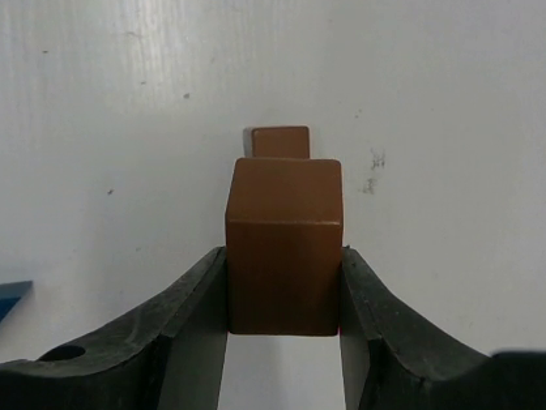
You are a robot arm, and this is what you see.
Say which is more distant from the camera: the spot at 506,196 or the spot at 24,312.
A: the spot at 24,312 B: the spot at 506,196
B
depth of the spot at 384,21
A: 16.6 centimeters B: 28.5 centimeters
B
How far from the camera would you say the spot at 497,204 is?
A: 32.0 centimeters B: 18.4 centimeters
A
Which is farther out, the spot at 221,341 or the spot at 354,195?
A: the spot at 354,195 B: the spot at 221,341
A
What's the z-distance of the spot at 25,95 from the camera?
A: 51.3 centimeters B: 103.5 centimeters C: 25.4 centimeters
C
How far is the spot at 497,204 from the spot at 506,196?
0.8 centimeters
